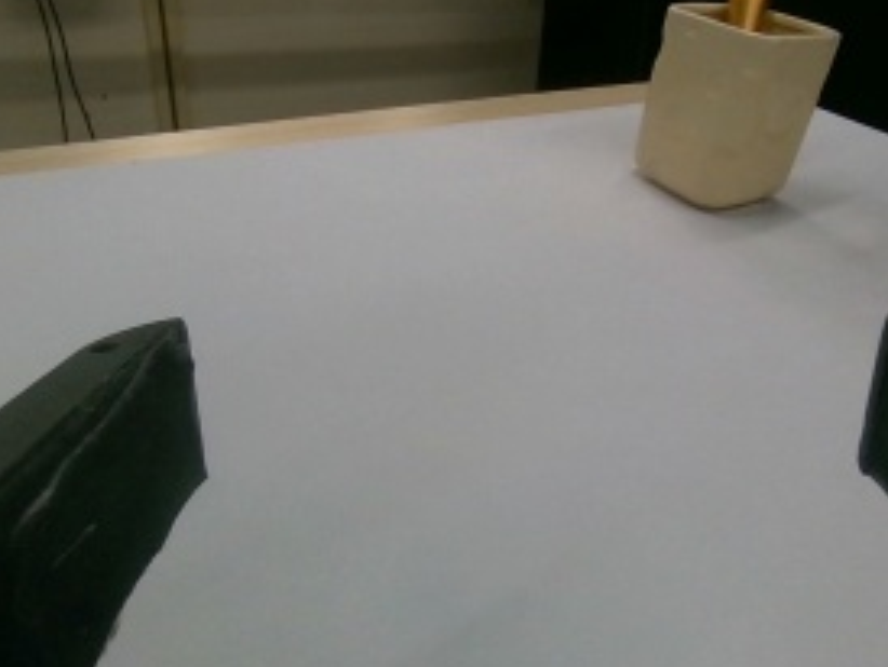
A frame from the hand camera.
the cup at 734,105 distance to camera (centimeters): 40
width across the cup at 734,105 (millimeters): 97
